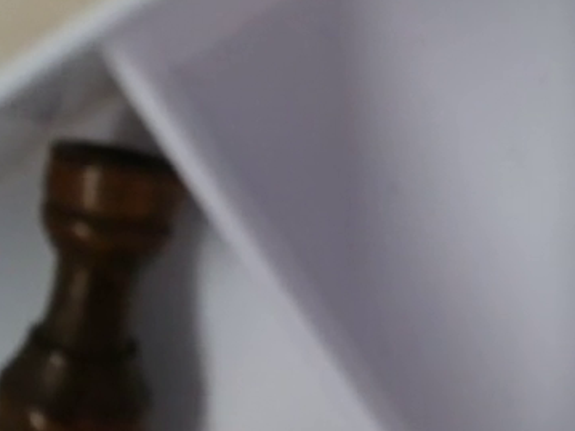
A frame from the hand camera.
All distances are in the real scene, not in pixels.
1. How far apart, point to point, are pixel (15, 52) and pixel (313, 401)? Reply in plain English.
The 3D distance between pixel (15, 52) and pixel (313, 401) comes to 5.1 cm.
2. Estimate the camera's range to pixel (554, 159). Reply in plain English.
Pixel (554, 159) sits 9.0 cm from the camera.
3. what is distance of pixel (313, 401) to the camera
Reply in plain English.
Pixel (313, 401) sits 9.1 cm from the camera.
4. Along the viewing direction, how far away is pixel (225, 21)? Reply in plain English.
The distance between the lens and pixel (225, 21) is 8.4 cm.
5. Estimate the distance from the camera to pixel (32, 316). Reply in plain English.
Pixel (32, 316) has a depth from the camera of 8.8 cm.
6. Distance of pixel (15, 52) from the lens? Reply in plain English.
Relative to the camera, pixel (15, 52) sits at a depth of 8.7 cm.
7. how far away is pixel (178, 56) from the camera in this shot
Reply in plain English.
In camera coordinates, pixel (178, 56) has a depth of 8.5 cm.
